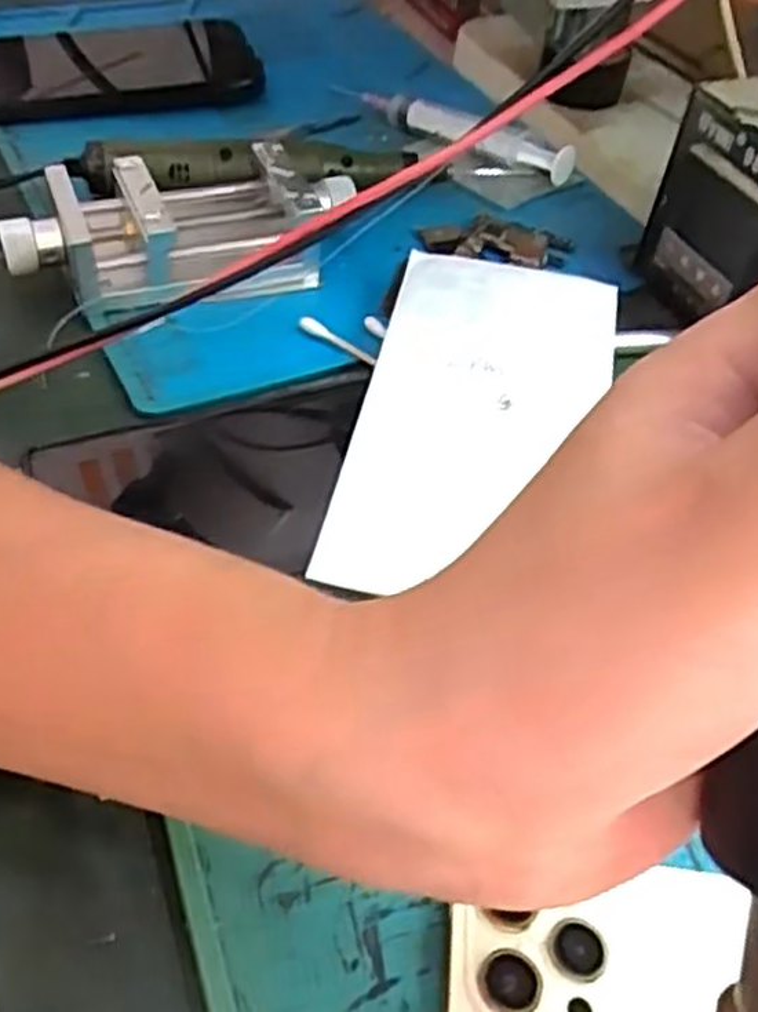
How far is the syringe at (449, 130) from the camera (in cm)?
47.4
